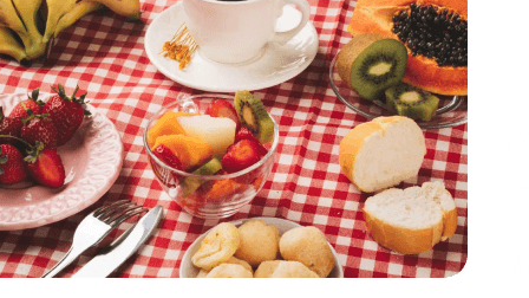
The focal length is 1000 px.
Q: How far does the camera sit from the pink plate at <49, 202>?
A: That's 80.0 cm.
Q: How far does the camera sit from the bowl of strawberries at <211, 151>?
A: That's 79.0 cm.
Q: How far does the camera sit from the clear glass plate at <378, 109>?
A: That's 90.3 cm.
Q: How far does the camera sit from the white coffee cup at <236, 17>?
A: That's 89.6 cm.
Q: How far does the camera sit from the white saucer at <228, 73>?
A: That's 93.4 cm.
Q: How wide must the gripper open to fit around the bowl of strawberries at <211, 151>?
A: 10.2 cm, roughly.
